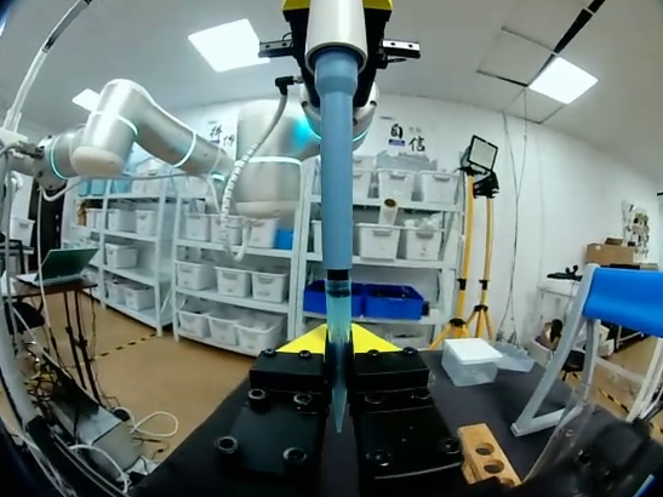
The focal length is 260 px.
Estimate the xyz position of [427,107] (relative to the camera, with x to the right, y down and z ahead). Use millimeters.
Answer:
(980, -1446, 2211)

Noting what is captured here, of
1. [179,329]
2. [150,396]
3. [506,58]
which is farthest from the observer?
[179,329]

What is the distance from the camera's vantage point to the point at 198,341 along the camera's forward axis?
208.3 centimetres

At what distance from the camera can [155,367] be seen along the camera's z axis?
4.720 ft

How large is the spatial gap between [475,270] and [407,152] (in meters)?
1.306

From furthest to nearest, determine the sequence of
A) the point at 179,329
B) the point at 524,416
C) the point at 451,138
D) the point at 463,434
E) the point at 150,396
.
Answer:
the point at 451,138, the point at 179,329, the point at 150,396, the point at 524,416, the point at 463,434

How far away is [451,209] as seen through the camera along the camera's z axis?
168.8cm

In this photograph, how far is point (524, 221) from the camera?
209.0cm

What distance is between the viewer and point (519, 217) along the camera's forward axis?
2.098m

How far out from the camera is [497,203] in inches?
83.76

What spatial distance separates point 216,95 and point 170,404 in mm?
3015

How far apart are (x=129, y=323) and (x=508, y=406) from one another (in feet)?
10.072

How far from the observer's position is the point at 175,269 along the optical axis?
197.3cm

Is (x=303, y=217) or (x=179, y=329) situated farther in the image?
(x=179, y=329)

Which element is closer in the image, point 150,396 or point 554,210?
point 150,396

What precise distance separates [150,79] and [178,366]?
2906 mm

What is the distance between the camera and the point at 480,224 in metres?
2.129

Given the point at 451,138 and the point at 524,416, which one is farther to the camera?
the point at 451,138

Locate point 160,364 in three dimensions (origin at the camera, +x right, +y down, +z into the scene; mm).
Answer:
(-1329, 916, 1512)

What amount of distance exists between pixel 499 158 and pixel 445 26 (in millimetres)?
1489

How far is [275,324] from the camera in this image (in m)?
2.017

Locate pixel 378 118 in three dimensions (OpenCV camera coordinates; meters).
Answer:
(0.463, -1.290, 2.275)

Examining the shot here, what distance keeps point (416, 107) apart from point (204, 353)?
308.2cm
